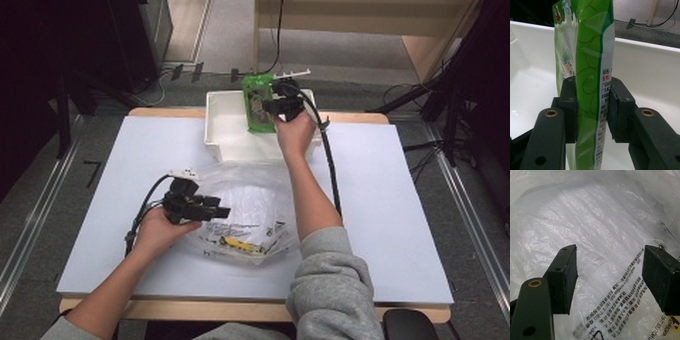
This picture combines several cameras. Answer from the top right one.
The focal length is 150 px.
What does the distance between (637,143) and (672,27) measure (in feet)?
4.71

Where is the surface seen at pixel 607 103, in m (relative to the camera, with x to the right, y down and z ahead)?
(0.007, 0.010, 0.087)

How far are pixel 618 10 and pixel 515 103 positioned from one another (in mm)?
1477

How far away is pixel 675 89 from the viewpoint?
0.604 feet

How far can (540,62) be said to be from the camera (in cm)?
23.4

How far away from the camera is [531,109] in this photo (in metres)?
0.21

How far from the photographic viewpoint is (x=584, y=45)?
69mm

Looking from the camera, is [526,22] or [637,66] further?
[526,22]

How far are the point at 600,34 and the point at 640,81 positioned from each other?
0.449ft

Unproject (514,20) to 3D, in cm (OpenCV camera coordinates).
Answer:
(-68.7, -54.9, 125.4)

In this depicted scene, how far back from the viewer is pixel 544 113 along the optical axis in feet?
0.23

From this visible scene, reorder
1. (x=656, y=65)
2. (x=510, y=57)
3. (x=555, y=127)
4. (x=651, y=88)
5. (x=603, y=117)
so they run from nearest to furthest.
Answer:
1. (x=555, y=127)
2. (x=603, y=117)
3. (x=656, y=65)
4. (x=651, y=88)
5. (x=510, y=57)

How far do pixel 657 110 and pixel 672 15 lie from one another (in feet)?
4.69

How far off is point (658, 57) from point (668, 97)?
0.210ft

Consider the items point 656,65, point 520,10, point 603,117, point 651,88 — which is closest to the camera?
point 603,117

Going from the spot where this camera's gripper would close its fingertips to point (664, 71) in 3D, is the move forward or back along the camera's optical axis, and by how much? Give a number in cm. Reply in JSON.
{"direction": "forward", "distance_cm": 5.8}

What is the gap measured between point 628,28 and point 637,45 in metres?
1.27

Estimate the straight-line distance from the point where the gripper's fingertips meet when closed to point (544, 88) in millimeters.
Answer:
139

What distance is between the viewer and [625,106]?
77 mm

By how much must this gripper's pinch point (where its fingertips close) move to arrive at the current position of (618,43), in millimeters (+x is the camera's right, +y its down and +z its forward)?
(24, -49, 49)

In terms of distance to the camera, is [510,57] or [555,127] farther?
[510,57]

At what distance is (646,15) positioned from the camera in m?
1.38

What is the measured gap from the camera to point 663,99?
0.667ft

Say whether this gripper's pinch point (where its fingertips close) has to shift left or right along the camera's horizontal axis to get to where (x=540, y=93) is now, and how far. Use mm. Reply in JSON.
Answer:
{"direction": "left", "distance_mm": 81}

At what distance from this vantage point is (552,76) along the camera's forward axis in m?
0.24

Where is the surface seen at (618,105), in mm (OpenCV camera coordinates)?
(11, 10, 78)
